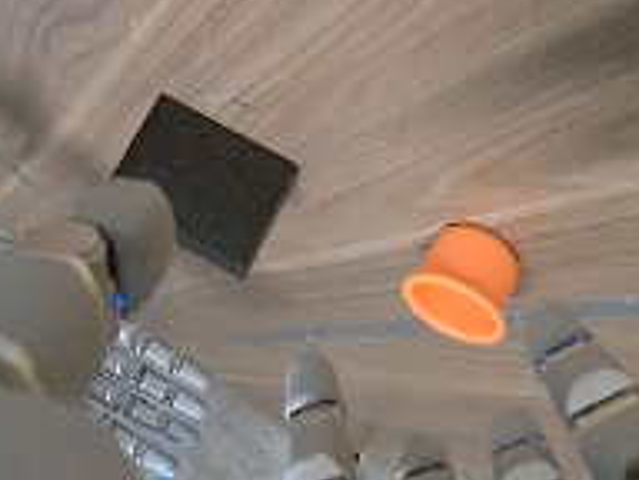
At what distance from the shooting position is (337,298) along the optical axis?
564 mm

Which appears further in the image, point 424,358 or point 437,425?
point 437,425

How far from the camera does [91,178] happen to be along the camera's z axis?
2.018 feet

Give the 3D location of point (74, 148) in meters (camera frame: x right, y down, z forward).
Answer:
(-0.186, -0.060, 0.579)

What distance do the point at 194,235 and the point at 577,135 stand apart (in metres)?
0.211

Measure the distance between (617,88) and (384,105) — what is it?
108 millimetres

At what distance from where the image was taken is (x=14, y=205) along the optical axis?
77.8 centimetres

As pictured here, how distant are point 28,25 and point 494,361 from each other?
0.358 metres

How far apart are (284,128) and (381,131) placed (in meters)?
0.064

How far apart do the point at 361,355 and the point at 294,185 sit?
0.233m

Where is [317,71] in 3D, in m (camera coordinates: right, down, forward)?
(-0.001, -0.069, 0.361)

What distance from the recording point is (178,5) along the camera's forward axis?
377 mm

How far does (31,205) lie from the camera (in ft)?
2.467

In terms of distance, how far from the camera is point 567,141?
12.45 inches

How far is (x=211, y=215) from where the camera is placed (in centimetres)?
42.8

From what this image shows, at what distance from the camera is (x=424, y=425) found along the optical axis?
70.7cm

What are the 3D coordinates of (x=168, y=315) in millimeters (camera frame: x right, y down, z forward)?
(-174, 82, 845)

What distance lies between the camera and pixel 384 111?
0.360 meters

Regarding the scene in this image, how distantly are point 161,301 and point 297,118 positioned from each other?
0.456 meters
